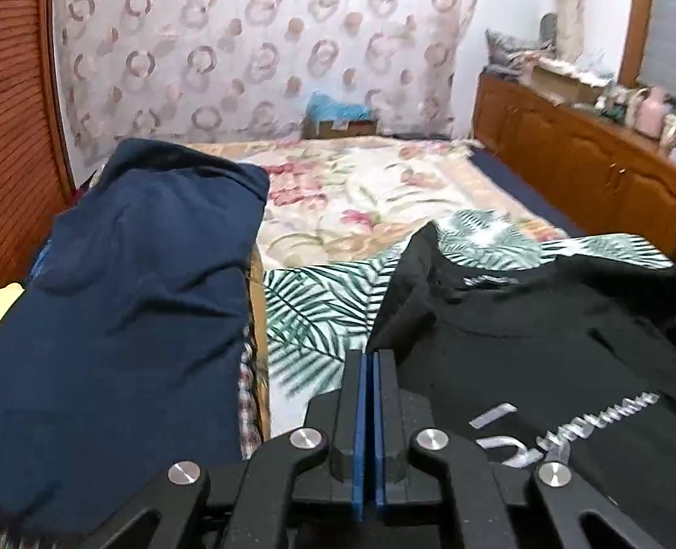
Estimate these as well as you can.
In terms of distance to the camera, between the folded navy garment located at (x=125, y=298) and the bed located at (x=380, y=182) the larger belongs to the bed.
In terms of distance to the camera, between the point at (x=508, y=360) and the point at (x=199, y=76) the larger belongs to the point at (x=199, y=76).
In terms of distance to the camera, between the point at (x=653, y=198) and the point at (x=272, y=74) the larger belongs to the point at (x=272, y=74).
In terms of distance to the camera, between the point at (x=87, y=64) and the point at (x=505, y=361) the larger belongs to the point at (x=87, y=64).
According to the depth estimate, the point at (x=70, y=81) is 149.2 cm from the camera.
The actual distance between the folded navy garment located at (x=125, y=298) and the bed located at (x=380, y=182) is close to 102.7 cm.
